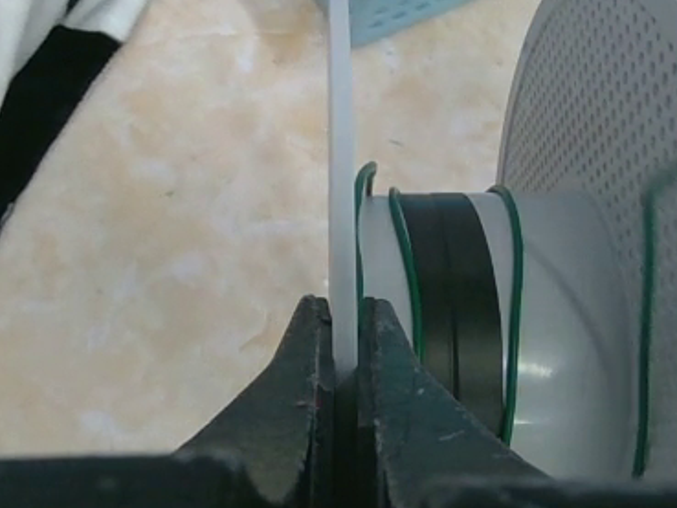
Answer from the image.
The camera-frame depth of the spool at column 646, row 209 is 15.1 centimeters.
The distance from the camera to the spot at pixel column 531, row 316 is 16.6 centimeters.
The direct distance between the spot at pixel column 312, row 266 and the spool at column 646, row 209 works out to 28.9 centimeters.
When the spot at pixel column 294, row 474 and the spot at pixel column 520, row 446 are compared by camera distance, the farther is the spot at pixel column 520, row 446.
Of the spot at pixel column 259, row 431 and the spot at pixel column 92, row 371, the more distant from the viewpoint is the spot at pixel column 92, row 371.
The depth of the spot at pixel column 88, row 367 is 40.7 centimeters.
